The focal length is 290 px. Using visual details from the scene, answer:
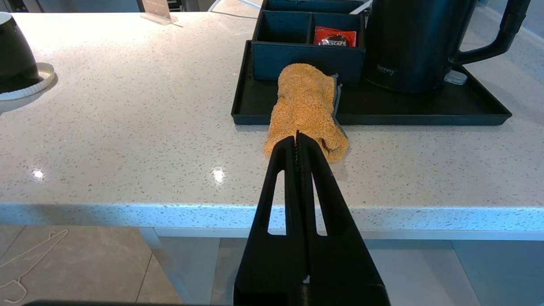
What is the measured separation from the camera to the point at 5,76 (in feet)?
1.336

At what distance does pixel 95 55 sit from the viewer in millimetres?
508

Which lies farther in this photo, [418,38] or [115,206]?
[418,38]

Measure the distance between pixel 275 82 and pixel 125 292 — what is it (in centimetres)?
101.0

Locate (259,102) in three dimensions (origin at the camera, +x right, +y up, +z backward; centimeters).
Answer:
(-1.7, 6.9, -39.2)

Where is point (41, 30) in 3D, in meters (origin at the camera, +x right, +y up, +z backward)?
(-0.477, 0.252, -0.590)

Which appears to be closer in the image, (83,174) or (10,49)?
(83,174)

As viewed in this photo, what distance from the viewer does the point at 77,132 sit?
0.355m

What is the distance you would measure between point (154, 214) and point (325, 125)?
189 millimetres

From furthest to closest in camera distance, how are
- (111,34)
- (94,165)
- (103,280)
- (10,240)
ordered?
1. (10,240)
2. (103,280)
3. (111,34)
4. (94,165)

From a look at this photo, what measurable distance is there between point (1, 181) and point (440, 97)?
53.9 cm

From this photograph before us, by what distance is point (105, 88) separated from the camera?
43.0 centimetres

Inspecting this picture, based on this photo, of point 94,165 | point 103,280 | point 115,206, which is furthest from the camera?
point 103,280

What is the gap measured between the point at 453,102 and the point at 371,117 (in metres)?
0.137

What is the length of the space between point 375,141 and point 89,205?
31.0 centimetres

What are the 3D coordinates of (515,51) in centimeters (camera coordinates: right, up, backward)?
(42.5, 17.8, -49.5)

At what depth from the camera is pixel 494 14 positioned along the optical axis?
21.36 inches

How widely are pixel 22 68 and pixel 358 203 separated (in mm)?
504

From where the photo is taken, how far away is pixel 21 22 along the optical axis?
24.40 inches

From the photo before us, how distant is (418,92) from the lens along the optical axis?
404mm

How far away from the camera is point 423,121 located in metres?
0.351

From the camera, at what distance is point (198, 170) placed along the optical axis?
0.305 m

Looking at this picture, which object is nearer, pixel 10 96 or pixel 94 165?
pixel 94 165
